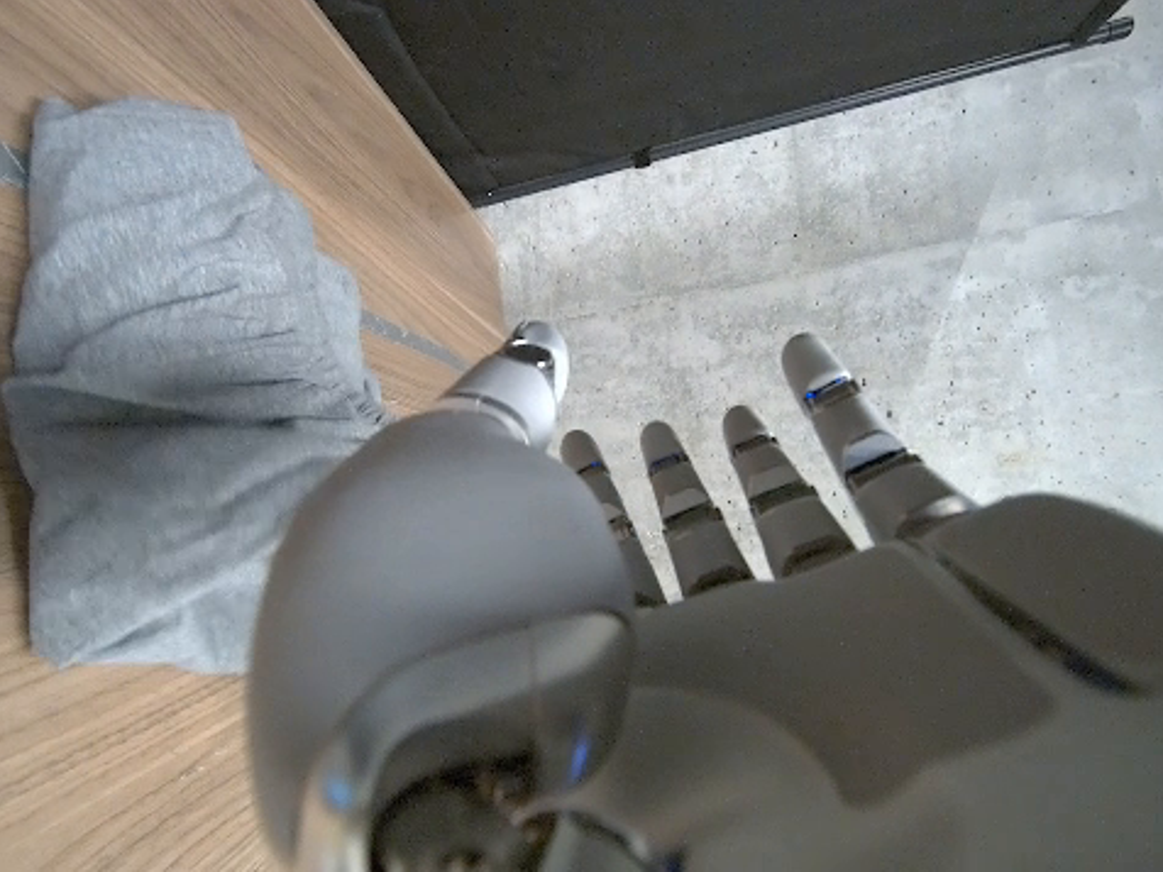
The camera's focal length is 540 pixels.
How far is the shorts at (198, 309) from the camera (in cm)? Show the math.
Physical span ≈ 27.8 cm
Edges: (180, 666), (208, 113)
Span in pixels = √((208 − 180)² + (666 − 113)²) = 554 px
Distance from the camera = focal length × physical span / span in pixels = 540 × 27.8 / 554 = 27.1 cm
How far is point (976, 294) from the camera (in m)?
0.836
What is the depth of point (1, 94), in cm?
22.8
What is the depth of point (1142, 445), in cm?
79.4
